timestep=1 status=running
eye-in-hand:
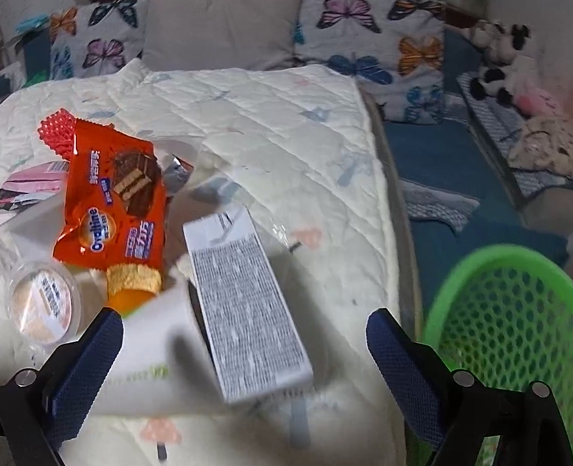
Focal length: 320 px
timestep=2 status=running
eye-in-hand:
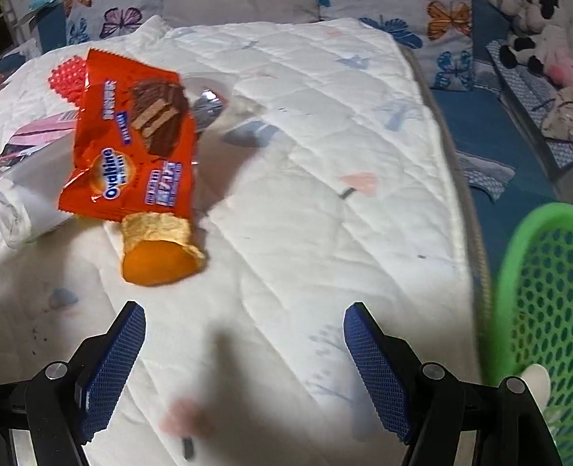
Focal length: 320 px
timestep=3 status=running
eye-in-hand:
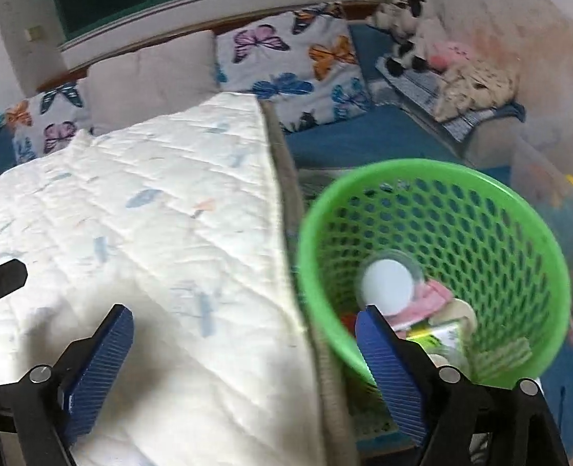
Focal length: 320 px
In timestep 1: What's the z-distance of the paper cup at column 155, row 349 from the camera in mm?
136 mm

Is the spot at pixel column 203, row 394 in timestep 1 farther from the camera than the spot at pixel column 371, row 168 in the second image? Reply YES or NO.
NO

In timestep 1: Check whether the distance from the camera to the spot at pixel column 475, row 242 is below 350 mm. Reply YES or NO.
NO

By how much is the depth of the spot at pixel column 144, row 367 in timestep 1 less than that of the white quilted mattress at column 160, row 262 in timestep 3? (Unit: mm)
151 mm

